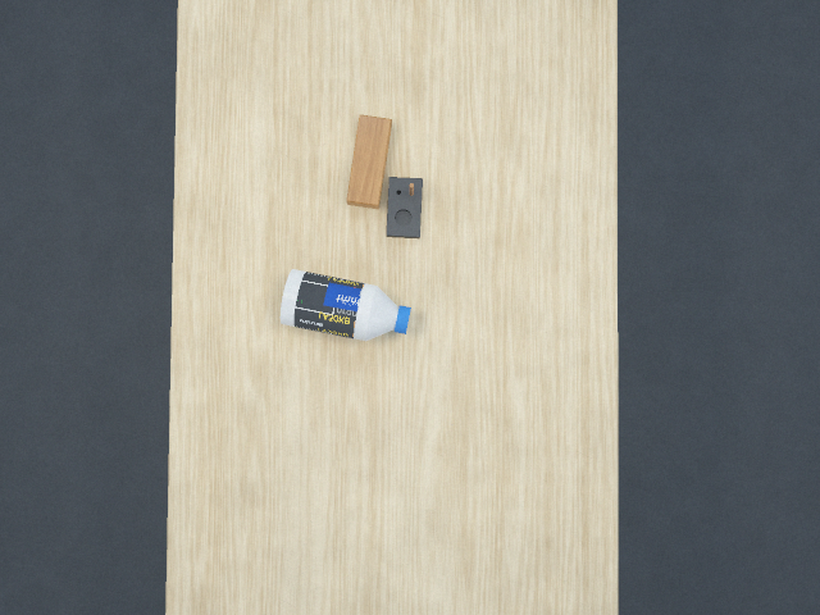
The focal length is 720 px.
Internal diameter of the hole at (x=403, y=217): 19 mm
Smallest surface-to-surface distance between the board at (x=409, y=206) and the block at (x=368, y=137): 6 mm
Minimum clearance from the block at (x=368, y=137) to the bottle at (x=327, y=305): 87 mm
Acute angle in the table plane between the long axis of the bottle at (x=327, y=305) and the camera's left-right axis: 11 degrees
